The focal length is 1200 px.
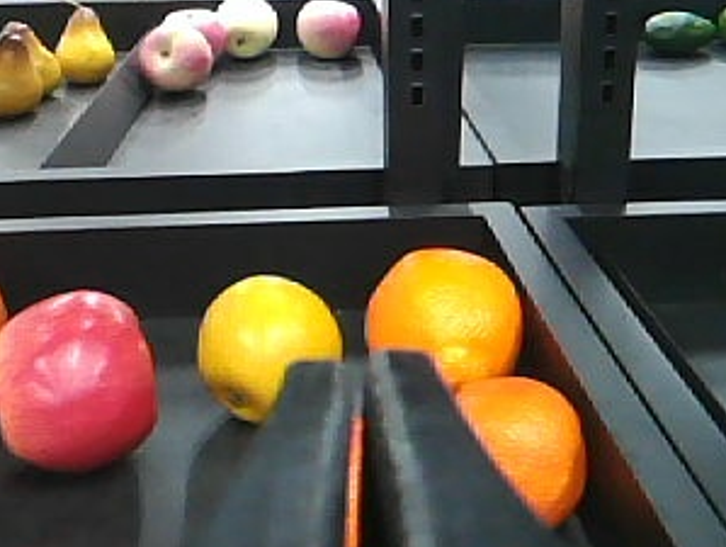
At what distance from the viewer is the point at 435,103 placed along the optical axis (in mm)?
831

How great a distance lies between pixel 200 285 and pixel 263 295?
6.44 inches

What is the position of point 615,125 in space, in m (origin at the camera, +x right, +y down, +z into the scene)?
(0.178, -0.104, 0.841)

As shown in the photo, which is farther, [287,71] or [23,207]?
[287,71]

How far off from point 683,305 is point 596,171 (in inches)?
4.41

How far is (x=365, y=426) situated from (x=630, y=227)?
0.755m

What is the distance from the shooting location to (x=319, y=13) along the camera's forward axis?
148.7cm

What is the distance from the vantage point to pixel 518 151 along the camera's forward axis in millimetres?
960

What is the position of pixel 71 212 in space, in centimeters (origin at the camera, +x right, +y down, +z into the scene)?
(-22.2, -4.6, 91.9)

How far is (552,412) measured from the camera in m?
0.594

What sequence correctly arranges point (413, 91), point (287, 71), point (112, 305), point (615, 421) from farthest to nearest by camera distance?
point (287, 71) > point (413, 91) > point (112, 305) > point (615, 421)

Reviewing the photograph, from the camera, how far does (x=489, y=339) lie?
688mm

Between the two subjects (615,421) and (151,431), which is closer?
(615,421)

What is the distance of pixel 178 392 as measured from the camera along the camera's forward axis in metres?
0.751

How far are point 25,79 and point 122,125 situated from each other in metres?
0.121

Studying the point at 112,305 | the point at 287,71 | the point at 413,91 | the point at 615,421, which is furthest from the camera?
the point at 287,71

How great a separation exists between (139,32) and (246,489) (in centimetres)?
151.3

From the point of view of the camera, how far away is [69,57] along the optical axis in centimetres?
139.3

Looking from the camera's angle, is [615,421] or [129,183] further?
[129,183]

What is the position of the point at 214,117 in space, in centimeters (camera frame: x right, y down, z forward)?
(-16.1, -16.9, 129.8)

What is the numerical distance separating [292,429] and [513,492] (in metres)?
0.021

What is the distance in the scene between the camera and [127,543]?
0.607 m

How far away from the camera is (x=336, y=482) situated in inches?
3.75
